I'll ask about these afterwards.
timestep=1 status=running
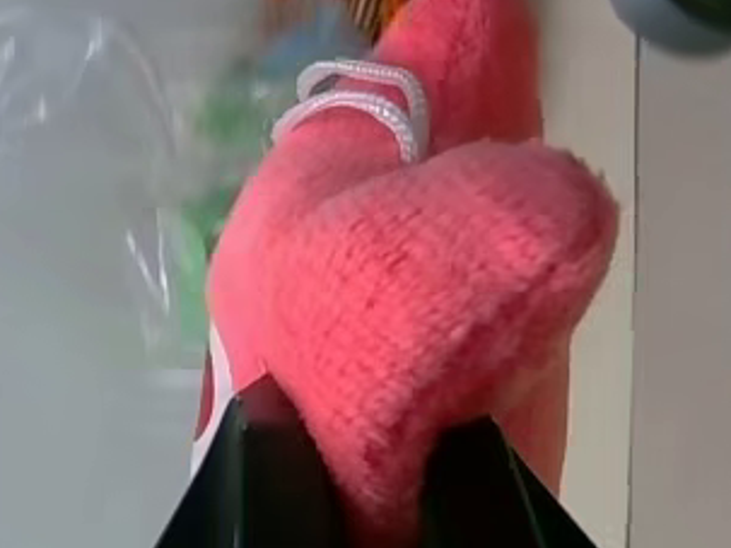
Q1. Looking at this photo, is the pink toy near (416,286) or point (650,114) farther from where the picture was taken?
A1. point (650,114)

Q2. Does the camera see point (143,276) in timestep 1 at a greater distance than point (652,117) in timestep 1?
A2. Yes.

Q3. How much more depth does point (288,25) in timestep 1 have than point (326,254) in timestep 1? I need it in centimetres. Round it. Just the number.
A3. 36

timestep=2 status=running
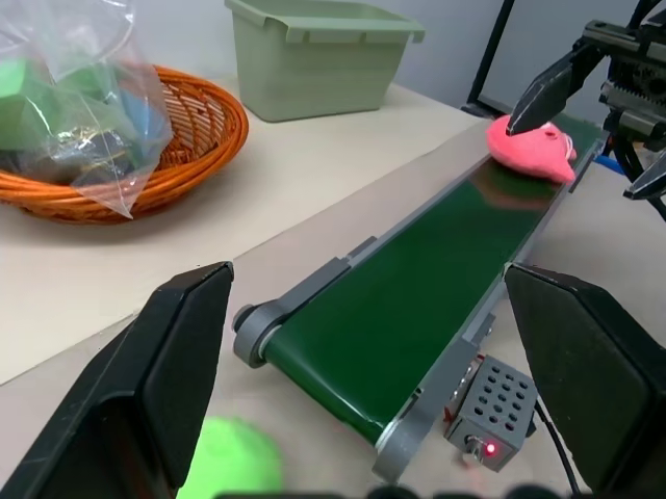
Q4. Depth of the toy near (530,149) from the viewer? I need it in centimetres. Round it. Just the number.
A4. 43

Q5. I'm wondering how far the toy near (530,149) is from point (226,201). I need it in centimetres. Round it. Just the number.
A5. 32

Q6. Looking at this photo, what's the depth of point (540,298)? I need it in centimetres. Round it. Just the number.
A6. 9

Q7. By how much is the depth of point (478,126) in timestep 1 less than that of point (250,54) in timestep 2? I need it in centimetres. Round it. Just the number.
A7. 44

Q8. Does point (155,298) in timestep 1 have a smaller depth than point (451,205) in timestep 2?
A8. No.

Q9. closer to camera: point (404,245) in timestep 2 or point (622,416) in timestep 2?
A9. point (622,416) in timestep 2

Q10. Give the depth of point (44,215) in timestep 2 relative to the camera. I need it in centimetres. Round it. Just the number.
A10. 35

